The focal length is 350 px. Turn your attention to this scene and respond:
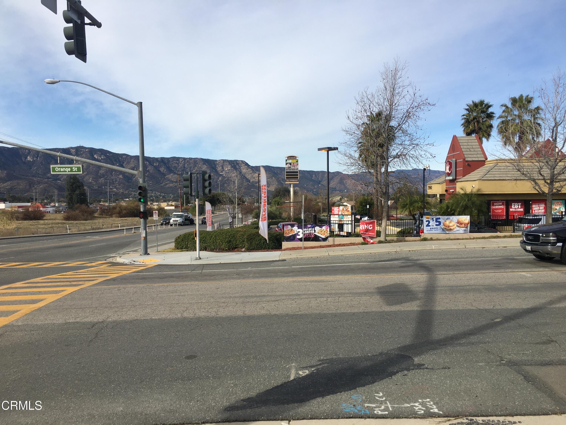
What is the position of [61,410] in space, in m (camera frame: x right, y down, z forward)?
(-2.55, 2.27, 3.98)

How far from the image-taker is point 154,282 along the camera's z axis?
1140 centimetres

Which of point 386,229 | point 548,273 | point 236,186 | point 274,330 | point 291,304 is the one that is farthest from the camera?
point 236,186

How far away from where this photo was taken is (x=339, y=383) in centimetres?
434

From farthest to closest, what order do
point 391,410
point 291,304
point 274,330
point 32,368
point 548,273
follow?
point 548,273
point 291,304
point 274,330
point 32,368
point 391,410

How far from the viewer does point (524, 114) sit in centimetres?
2078

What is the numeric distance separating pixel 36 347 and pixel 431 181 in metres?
52.6

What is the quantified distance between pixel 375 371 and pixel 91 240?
118 ft

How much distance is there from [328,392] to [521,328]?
4.06 meters

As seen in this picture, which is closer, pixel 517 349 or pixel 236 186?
pixel 517 349

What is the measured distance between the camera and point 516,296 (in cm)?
798

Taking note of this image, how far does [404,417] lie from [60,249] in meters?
28.8

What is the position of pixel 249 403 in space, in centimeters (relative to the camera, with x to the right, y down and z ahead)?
(-39, 219, 397)

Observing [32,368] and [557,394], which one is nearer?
[557,394]

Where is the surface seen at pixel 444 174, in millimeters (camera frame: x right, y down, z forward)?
(18319, -4321, 39188)

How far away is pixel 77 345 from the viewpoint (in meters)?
5.91

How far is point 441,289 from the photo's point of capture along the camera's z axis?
884cm

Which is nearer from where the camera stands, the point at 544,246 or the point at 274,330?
the point at 274,330

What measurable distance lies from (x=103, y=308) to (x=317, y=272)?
671cm

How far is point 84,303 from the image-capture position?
870 cm

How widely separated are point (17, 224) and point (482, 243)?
6444 centimetres

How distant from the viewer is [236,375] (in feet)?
15.2

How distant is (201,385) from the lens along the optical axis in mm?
4426
